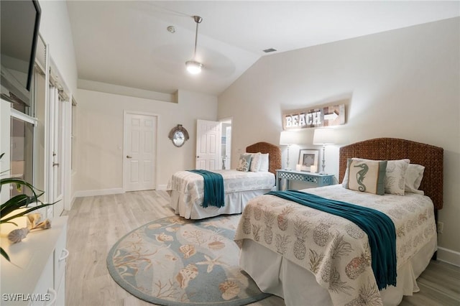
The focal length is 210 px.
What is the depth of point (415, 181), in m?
2.461
